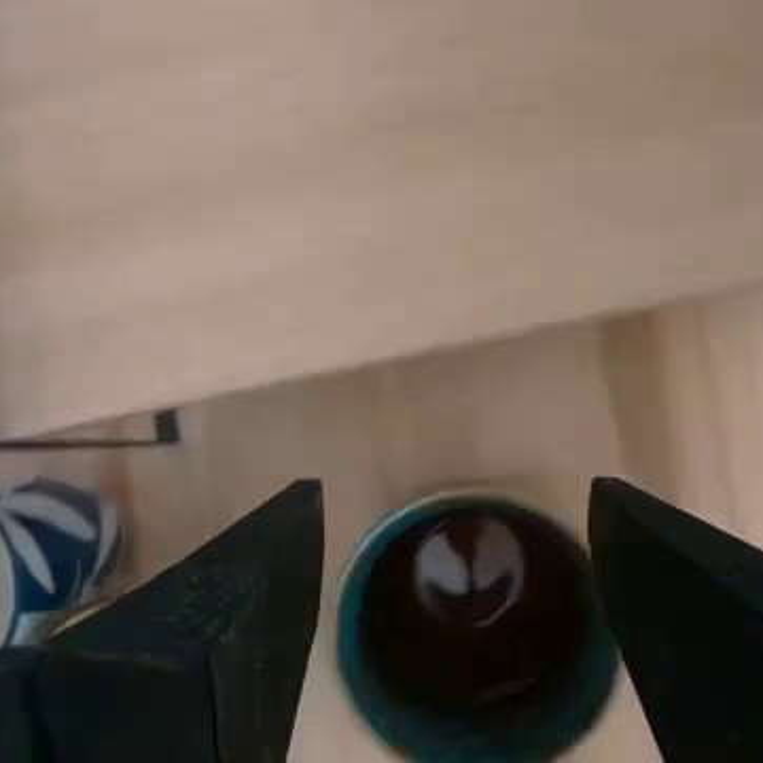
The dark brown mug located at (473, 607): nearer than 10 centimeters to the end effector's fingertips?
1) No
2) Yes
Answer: 1
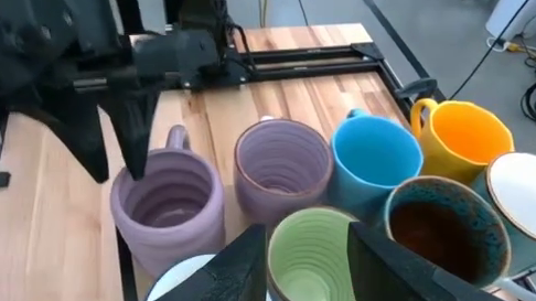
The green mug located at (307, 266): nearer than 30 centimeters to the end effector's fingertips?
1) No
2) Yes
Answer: 2
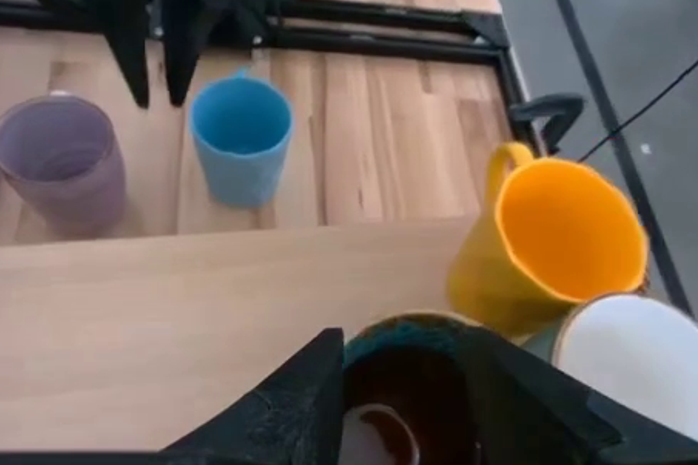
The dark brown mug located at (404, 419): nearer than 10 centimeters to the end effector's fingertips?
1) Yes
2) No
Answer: 2
